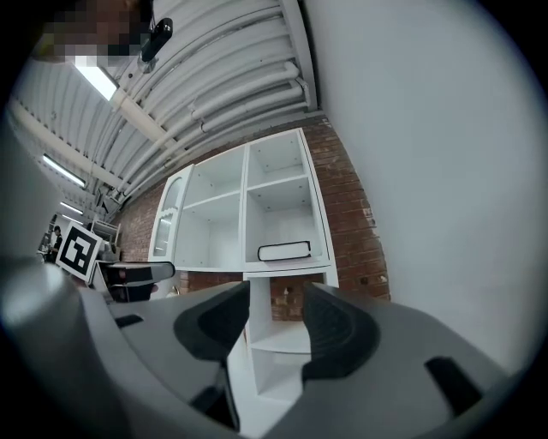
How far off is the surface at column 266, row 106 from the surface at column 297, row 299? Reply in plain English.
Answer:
approx 149.4 cm
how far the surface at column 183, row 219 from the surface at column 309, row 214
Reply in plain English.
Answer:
The distance is about 69.3 cm.
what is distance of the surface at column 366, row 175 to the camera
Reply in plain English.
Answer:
The surface at column 366, row 175 sits about 63.4 cm away.
